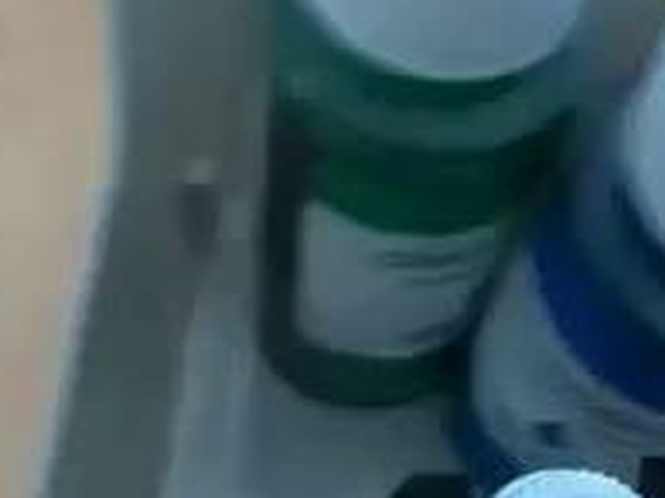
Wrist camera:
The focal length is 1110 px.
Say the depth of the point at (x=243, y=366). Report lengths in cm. ~17.3 cm
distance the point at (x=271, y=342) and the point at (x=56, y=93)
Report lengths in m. ~0.065 m
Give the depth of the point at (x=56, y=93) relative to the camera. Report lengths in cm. ~19.8 cm
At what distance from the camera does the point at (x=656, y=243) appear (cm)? ~9.6 cm
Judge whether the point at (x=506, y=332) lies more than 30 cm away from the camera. No
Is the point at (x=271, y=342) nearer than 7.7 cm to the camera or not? No
